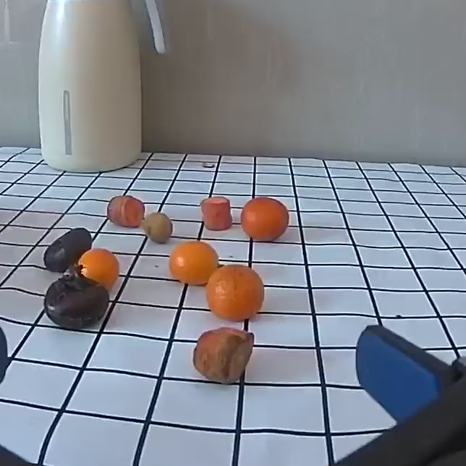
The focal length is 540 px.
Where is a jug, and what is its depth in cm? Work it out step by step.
Pixel: (90, 51)
Edge pixels: (38, 61), (140, 61)
Size in the image = 140 - 38 = 102 px
Physical size: about 12.8 cm
Depth = focal length * physical size / size in the image = 540 * 12.8 / 102 = 67.8 cm
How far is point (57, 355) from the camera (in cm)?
32.4
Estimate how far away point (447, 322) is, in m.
0.35
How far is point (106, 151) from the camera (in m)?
0.67
